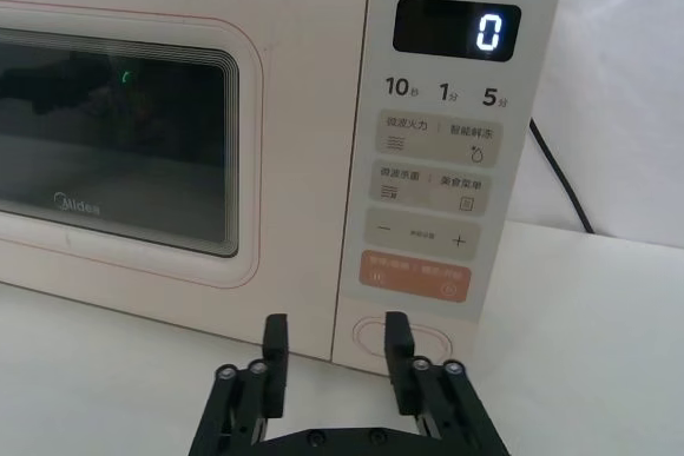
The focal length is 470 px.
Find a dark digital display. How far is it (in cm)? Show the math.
Location: (458, 28)
Edges: (395, 23), (516, 34)
Apparent span = √((516 − 395)² + (34 − 23)²) = 121 px
Physical span ≈ 5.3 cm
Depth = focal length × physical span ÷ apparent span = 470 × 5.3 ÷ 121 = 20.6 cm
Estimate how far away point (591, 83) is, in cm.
46.2
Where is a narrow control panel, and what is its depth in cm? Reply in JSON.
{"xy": [458, 126], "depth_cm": 22.2}
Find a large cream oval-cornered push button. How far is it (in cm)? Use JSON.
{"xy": [432, 343], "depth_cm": 26.9}
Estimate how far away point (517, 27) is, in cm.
20.0
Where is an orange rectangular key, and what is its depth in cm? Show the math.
Location: (419, 273)
Edges: (361, 266), (469, 286)
Apparent span = √((469 − 361)² + (286 − 266)²) = 110 px
Physical span ≈ 5.9 cm
Depth = focal length × physical span ÷ apparent span = 470 × 5.9 ÷ 110 = 25.2 cm
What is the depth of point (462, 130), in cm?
22.2
